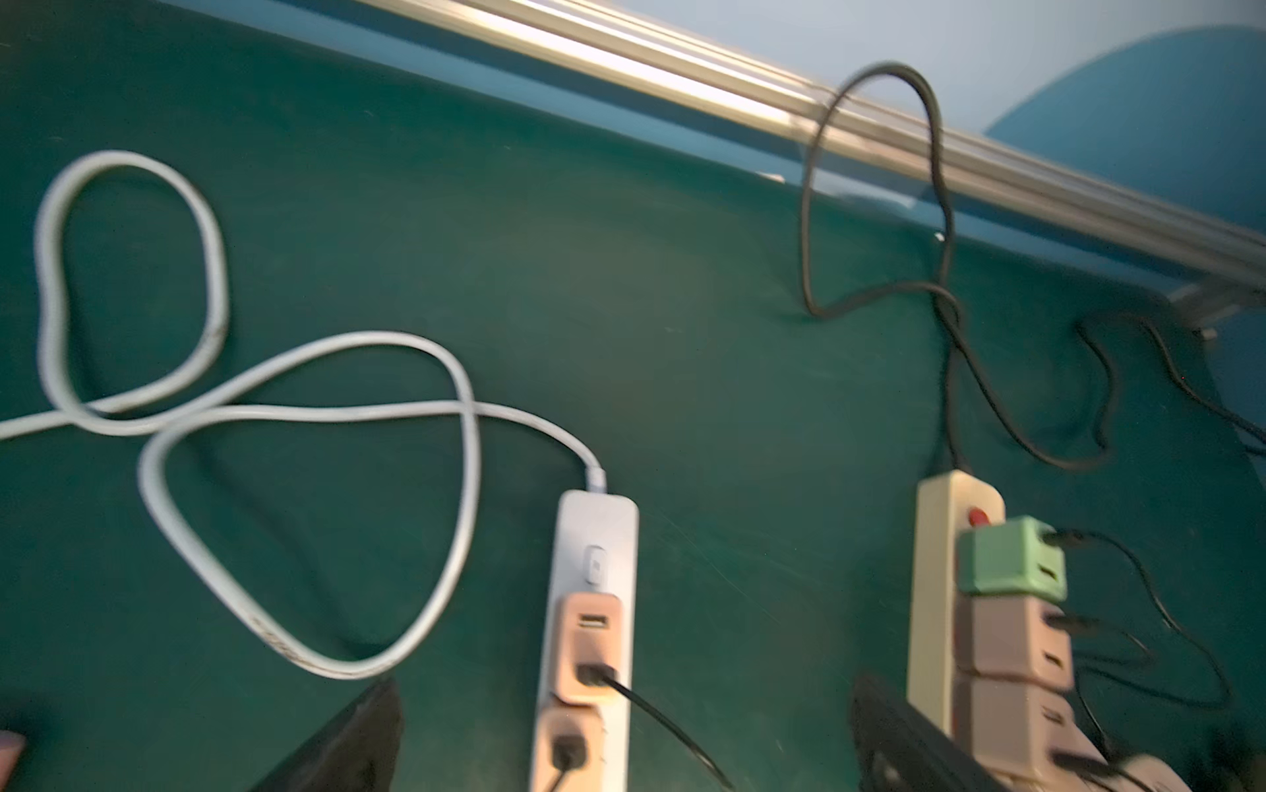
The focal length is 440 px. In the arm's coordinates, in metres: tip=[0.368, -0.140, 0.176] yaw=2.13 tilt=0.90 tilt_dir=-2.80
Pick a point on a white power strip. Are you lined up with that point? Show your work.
White power strip: pixel (595, 537)
Going straight down, the gripper lands at: (566, 660)
Gap right in the image ≈ 0.019 m
Gap up in the image ≈ 0.053 m
Image right, in the arm's axes = (cos(yaw), sin(yaw)) = (cos(2.13), sin(2.13)) = (-0.531, 0.848)
Image up, in the arm's axes = (-sin(yaw), cos(yaw)) = (-0.848, -0.531)
Move = gap right × image right + gap up × image up = 0.019 × (-0.531, 0.848) + 0.053 × (-0.848, -0.531) = (-0.055, -0.012) m
Goal = tip + move = (0.368, -0.140) + (-0.055, -0.012) = (0.313, -0.152) m
Length of the move = √((-0.055)² + (-0.012)²) = 0.056 m
Lined up (within 0.02 m)? 0.056 ≥ 0.02, so no
